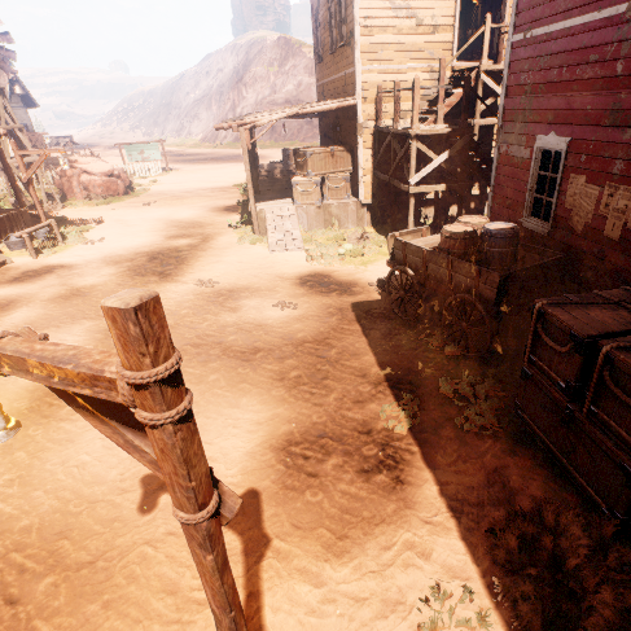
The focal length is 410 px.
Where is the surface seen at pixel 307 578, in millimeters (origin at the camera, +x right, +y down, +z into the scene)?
(-69, 2580, 3924)

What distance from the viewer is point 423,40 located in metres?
13.3

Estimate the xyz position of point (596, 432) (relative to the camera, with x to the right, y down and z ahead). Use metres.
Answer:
(2.98, 1.24, 4.09)

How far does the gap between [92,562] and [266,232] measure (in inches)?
483

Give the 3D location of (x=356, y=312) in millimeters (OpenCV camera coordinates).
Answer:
(946, -37, 9145)

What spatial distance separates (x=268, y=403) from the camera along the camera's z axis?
6479mm

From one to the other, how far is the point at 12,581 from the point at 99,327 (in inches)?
237

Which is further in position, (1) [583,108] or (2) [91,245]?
(2) [91,245]

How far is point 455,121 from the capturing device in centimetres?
1372

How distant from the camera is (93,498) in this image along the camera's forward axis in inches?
202

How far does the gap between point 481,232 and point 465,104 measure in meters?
5.07

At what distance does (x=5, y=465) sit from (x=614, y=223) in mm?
9408

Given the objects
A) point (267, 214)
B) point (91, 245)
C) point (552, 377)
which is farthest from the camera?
point (91, 245)

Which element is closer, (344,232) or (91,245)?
(344,232)

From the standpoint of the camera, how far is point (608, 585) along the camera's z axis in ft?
10.7

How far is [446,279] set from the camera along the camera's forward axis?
24.2 ft

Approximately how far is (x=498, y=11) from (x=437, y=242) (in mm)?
16821

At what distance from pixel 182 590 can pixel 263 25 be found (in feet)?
317

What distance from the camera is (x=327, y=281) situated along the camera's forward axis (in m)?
11.0

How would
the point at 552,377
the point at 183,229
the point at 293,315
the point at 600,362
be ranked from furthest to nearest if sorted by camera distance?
the point at 183,229
the point at 293,315
the point at 552,377
the point at 600,362

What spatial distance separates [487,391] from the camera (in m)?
6.16

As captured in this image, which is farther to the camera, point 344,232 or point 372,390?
point 344,232

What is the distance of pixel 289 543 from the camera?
4.26 m
